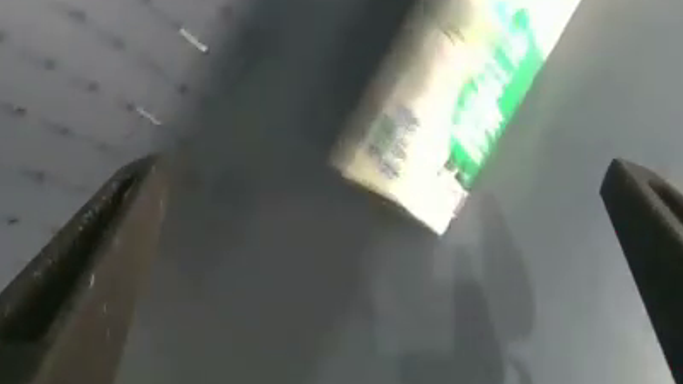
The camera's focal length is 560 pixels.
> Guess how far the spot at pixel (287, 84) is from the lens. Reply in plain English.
0.319 m, roughly.
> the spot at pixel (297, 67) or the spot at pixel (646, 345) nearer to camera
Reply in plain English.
the spot at pixel (646, 345)
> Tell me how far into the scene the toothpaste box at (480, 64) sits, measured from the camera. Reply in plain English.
The toothpaste box at (480, 64) sits about 0.233 m away.
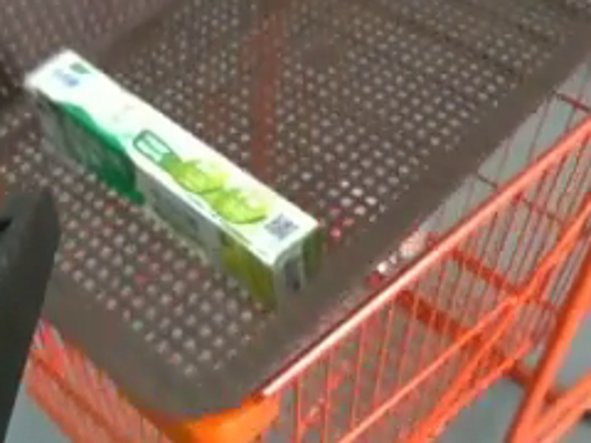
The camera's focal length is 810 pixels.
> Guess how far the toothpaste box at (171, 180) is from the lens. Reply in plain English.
0.437 m, roughly.
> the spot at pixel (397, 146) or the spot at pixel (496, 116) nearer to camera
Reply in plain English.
the spot at pixel (496, 116)
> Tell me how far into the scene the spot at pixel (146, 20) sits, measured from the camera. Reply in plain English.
The spot at pixel (146, 20) sits about 0.605 m away.
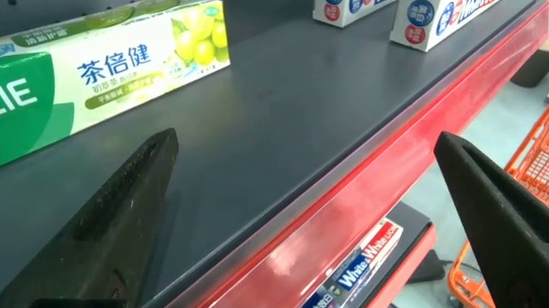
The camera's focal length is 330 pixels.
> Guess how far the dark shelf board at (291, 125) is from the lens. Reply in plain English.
0.214 m, roughly.
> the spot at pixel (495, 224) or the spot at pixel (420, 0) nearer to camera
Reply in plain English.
the spot at pixel (495, 224)
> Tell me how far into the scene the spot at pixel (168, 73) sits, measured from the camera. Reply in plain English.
The spot at pixel (168, 73) sits about 0.235 m away.
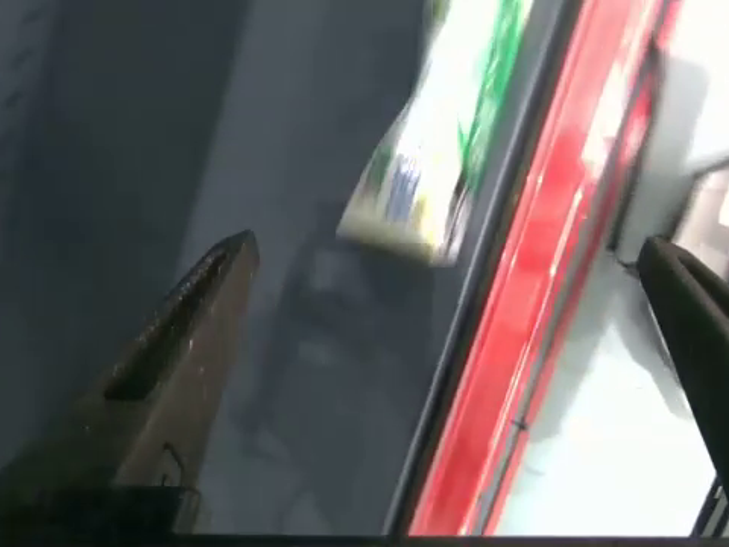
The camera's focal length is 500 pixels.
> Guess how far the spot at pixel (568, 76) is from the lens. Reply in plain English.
0.206 m, roughly.
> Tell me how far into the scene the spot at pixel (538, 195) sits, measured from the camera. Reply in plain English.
The spot at pixel (538, 195) sits about 0.211 m away.
